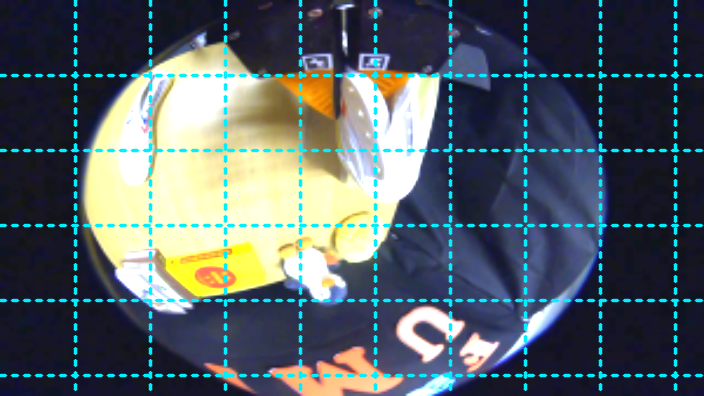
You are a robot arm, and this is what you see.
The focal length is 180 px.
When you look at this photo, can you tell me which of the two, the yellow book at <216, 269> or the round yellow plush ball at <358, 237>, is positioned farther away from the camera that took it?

round yellow plush ball

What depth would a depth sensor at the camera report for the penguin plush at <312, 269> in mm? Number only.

432

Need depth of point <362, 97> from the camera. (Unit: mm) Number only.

93

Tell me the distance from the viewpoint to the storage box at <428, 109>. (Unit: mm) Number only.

299

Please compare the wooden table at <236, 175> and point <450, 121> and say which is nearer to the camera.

wooden table at <236, 175>

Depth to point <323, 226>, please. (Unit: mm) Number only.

515

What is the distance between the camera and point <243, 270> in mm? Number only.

376

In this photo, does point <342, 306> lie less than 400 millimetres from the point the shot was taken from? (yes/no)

no

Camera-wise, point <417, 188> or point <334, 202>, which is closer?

point <334, 202>

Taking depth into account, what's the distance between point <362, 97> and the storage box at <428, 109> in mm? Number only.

287

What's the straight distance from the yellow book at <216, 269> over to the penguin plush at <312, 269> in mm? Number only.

259

